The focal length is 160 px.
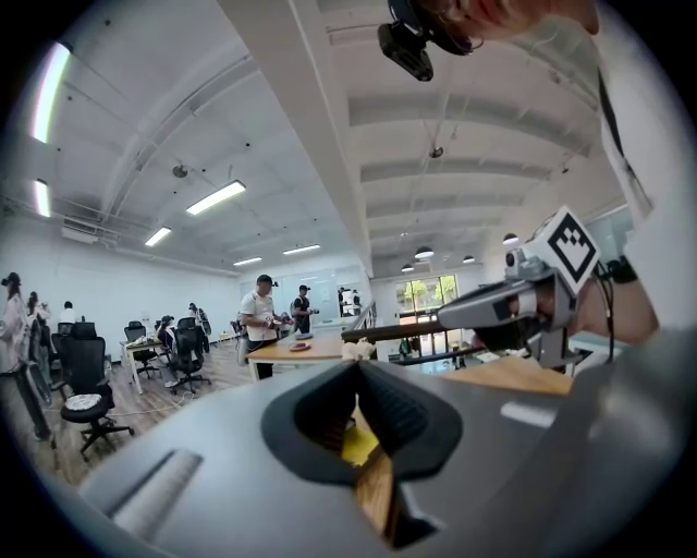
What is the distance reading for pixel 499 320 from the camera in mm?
131

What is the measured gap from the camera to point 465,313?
0.503ft

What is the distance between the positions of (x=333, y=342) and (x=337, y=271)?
3.94 meters

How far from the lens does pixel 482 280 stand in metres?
5.44

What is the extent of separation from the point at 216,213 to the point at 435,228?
6.74m

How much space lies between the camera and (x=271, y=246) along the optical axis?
5.71m

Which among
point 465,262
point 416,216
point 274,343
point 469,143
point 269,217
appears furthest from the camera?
point 465,262

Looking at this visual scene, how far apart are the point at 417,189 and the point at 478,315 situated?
14.621ft

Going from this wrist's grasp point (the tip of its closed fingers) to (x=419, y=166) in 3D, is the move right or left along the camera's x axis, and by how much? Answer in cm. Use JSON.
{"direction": "right", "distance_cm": 143.5}

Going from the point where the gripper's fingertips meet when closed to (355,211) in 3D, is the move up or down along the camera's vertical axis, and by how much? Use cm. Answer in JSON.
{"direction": "up", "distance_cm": 81.4}

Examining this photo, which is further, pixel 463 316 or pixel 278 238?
pixel 278 238

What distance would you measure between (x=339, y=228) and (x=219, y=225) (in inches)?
145.42

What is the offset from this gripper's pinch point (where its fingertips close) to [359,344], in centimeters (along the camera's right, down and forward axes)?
(2.1, 20.5, 50.6)

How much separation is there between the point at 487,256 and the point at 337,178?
23.197 ft

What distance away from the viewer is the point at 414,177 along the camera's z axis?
317.0 centimetres

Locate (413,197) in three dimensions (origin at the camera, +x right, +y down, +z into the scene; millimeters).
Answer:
(1636, -2184, 4017)

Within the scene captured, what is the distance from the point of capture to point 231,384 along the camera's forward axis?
6.860 ft

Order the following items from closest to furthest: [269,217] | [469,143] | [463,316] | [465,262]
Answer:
[463,316], [469,143], [269,217], [465,262]

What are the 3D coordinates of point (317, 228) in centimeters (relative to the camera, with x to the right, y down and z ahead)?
(-111.1, -160.9, 503.6)

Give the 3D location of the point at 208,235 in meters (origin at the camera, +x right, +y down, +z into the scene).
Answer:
(-4.621, -1.381, 4.205)

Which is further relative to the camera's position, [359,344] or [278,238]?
[278,238]

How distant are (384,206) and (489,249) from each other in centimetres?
485.3

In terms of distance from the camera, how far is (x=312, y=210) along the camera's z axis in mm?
4271

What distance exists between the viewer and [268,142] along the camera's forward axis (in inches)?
77.12

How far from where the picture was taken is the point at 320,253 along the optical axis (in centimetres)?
563.9

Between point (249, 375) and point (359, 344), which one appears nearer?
point (359, 344)

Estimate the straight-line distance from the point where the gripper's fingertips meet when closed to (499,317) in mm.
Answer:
142
